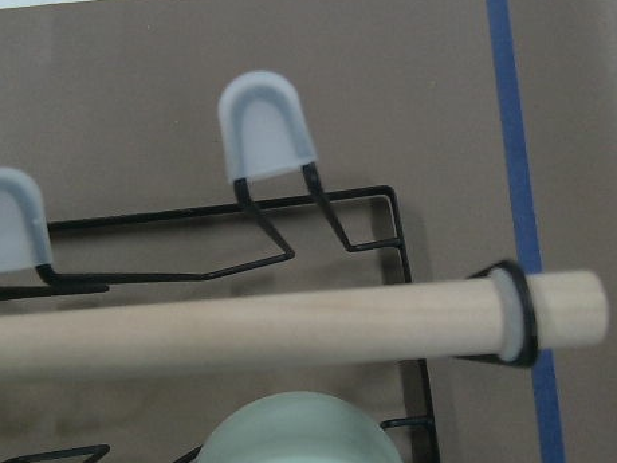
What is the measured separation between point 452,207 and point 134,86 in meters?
0.17

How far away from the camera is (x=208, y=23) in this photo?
324 mm

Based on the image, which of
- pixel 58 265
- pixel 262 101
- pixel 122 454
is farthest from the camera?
pixel 58 265

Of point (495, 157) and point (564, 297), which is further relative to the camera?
point (495, 157)

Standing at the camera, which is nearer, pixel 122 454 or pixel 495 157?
pixel 122 454

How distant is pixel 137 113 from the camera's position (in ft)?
1.04

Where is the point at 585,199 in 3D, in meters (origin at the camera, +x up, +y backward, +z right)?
(0.015, -0.300, 0.130)

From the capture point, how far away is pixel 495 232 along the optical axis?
29.9 cm

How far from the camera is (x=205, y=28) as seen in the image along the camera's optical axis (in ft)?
1.06

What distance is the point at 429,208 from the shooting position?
0.991ft

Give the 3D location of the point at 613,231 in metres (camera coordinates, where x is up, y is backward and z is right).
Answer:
(0.000, -0.296, 0.141)

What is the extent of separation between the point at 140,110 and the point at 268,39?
76mm

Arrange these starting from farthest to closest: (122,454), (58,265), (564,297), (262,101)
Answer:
1. (58,265)
2. (122,454)
3. (262,101)
4. (564,297)

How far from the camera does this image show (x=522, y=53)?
1.030ft

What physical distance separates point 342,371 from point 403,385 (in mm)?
28

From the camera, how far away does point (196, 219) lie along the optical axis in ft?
1.00

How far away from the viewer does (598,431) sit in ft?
0.92

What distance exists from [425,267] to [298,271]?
2.37 inches

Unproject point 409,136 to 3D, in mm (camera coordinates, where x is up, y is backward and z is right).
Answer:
(47, -309, 50)

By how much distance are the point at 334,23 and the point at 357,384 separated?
18.1cm

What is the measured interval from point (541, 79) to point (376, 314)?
239 mm

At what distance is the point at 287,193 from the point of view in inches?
12.06

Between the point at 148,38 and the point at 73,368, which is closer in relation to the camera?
the point at 73,368
